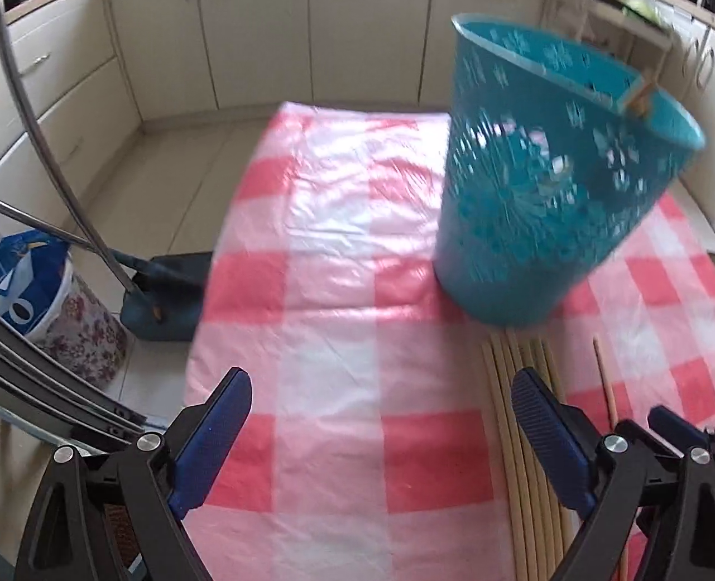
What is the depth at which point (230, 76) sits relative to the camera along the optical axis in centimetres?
97.1

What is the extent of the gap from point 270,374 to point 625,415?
22.7cm

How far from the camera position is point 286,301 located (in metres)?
0.214

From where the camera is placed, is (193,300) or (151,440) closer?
(151,440)

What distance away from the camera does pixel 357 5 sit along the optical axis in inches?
30.20

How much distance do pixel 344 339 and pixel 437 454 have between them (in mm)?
85

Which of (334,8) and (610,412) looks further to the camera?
(334,8)

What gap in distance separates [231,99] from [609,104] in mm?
1292

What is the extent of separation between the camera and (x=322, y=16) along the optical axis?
0.800m

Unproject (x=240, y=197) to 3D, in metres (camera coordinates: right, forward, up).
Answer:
(-0.098, 0.266, 0.075)

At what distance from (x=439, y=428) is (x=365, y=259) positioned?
120 mm

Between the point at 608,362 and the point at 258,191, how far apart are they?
297 mm

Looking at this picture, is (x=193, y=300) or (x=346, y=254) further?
(x=193, y=300)

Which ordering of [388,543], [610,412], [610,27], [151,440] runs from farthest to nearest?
[610,27], [610,412], [388,543], [151,440]

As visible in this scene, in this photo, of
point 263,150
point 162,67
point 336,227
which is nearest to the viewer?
point 336,227

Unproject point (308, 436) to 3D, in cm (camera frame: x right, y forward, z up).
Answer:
(-2.6, 16.8, -7.6)

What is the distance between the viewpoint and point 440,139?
0.320m

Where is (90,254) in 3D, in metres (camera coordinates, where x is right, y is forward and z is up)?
(-0.797, 0.793, 0.095)

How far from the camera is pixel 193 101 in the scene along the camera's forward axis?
1046mm

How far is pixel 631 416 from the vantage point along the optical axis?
0.163 meters

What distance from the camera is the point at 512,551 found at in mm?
128

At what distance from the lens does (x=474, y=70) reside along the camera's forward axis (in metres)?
0.105

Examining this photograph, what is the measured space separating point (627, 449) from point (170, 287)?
2.364 ft
